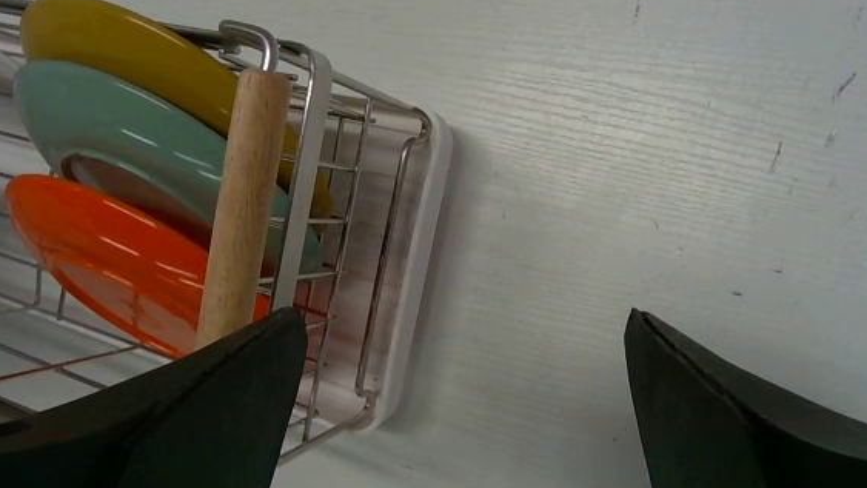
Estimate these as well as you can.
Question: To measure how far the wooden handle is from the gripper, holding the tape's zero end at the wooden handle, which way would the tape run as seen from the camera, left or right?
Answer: right

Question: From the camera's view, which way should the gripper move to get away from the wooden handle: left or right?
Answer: right

